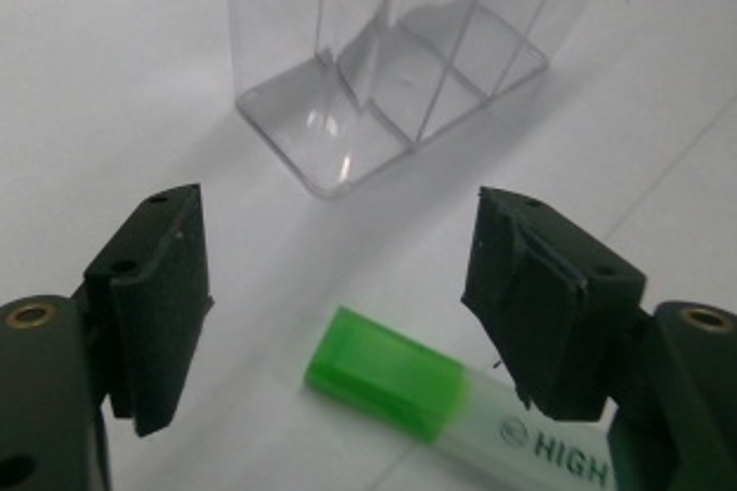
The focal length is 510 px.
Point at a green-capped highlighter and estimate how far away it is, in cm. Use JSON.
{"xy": [407, 385], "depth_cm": 13.7}
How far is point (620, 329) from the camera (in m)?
0.080
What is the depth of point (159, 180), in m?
0.178
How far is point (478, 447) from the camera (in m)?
0.133
